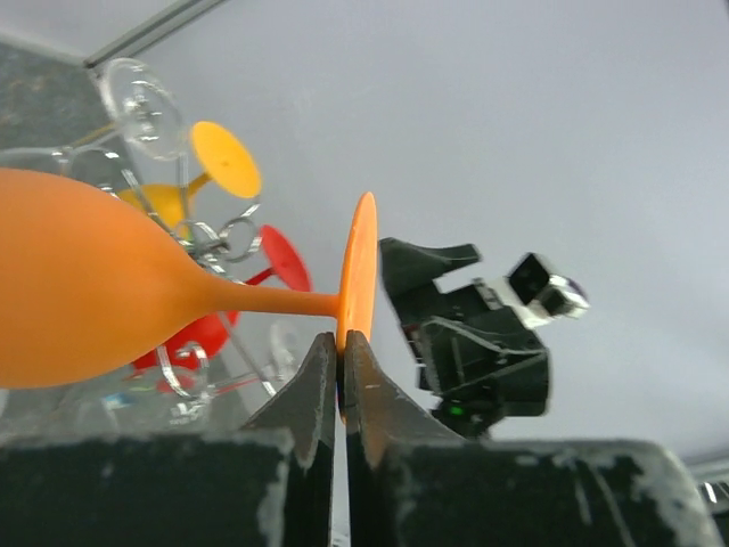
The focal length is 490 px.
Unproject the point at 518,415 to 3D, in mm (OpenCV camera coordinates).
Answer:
(157, 145, 506)

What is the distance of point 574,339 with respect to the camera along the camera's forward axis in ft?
2.65

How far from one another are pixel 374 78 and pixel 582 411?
64.9cm

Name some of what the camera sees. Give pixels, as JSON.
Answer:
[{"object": "orange glass", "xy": [8, 286]}]

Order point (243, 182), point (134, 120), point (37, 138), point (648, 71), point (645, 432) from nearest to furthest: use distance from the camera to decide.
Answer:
point (134, 120) → point (243, 182) → point (37, 138) → point (648, 71) → point (645, 432)

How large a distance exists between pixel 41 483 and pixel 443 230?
0.81 m

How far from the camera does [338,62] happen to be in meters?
0.80

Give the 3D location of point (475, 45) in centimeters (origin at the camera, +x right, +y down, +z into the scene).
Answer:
(16.9, -35.0, 75.6)

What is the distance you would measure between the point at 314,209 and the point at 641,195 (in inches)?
20.28

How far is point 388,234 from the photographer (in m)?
0.83

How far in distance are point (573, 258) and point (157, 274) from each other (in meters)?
0.74

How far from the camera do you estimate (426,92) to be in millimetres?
783

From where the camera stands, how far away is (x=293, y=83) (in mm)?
821

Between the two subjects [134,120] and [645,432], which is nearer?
[134,120]

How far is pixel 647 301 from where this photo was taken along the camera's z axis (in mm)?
775

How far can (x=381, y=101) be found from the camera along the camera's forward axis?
79.9 cm

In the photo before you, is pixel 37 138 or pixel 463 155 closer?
pixel 37 138

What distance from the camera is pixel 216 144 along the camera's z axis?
1.354 feet
